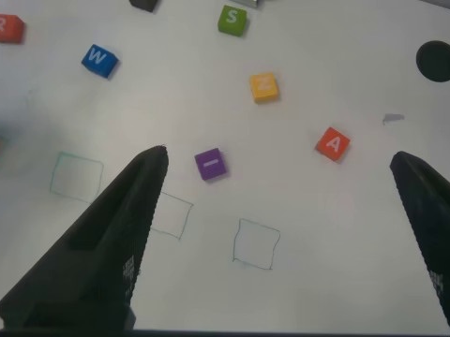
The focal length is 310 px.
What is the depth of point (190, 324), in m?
0.341
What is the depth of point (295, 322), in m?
0.345
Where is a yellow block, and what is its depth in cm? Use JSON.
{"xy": [262, 82], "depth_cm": 37.1}
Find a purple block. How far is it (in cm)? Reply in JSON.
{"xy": [208, 159], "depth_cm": 35.5}
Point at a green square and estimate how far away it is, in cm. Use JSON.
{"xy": [233, 17], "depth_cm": 38.2}
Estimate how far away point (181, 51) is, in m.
0.391
